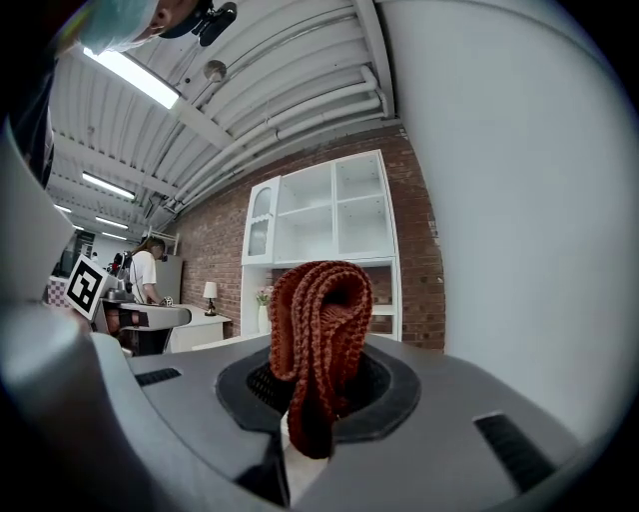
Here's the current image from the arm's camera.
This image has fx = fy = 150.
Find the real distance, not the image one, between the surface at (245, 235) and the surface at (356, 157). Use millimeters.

About 953 mm

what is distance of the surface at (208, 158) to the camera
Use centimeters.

About 178.4 cm

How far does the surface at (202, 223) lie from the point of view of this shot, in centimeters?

About 211.7 cm

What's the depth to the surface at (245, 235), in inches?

About 42.0 in

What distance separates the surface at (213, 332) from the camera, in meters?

About 1.214 m

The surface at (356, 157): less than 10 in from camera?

No

